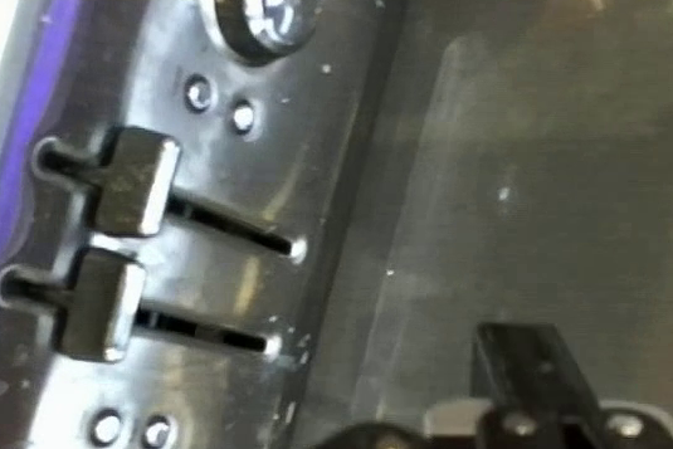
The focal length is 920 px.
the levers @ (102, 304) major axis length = 29 millimetres
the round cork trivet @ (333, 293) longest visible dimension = not in the image
